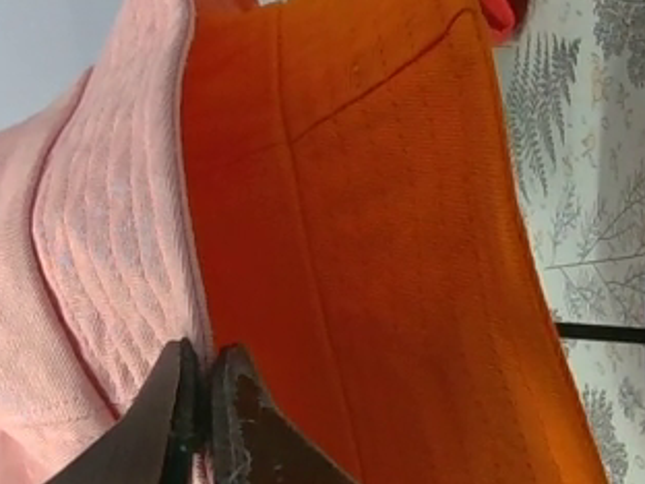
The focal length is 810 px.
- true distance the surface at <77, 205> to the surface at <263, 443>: 82 mm
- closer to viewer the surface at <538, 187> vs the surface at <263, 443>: the surface at <263, 443>
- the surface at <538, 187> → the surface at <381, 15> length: 307 mm
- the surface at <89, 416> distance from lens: 165 mm
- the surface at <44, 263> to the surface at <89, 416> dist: 34 mm
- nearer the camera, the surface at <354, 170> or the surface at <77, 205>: the surface at <77, 205>
